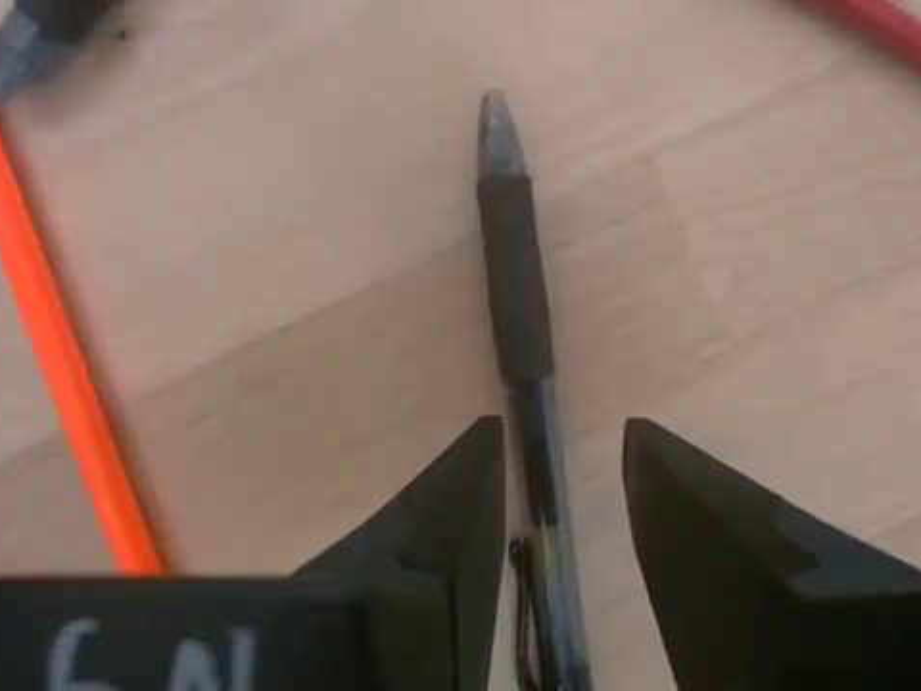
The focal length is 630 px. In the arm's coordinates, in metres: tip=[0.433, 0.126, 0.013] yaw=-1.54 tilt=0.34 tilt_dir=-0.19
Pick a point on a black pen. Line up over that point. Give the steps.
Black pen: pixel (542, 553)
Spot straight below the gripper: (542, 434)
Error right in the picture: about 0.000 m
Error up in the picture: about -0.025 m
Picture right, in the arm's axes = (cos(yaw), sin(yaw)) = (cos(-1.54), sin(-1.54)) = (0.031, -1.000)
Picture up, in the arm's axes = (-sin(yaw), cos(yaw)) = (1.000, 0.031)
Move = error right * picture right + error up * picture up = 0.000 * (0.031, -1.000) + (-0.025) * (1.000, 0.031) = (-0.025, -0.001) m
Target = tip + move = (0.433, 0.126) + (-0.025, -0.001) = (0.408, 0.125) m
Length of the move = sqrt((-0.025)^2 + (-0.001)^2) = 0.025 m
Lined up to begin with (within 0.02 m)? 0.025 >= 0.02, so no
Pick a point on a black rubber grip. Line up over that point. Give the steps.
Black rubber grip: pixel (503, 192)
Spot straight below the gripper: (542, 434)
Error right in the picture: about -0.009 m
Error up in the picture: about 0.047 m
Picture right, in the arm's axes = (cos(yaw), sin(yaw)) = (cos(-1.54), sin(-1.54)) = (0.031, -1.000)
Picture up, in the arm's axes = (-sin(yaw), cos(yaw)) = (1.000, 0.031)
Move = error right * picture right + error up * picture up = -0.009 * (0.031, -1.000) + 0.047 * (1.000, 0.031) = (0.047, 0.010) m
Target = tip + move = (0.433, 0.126) + (0.047, 0.010) = (0.480, 0.136) m
Length of the move = sqrt(0.047^2 + 0.010^2) = 0.048 m
Lined up to begin with (within 0.02 m)? 0.048 >= 0.02, so no
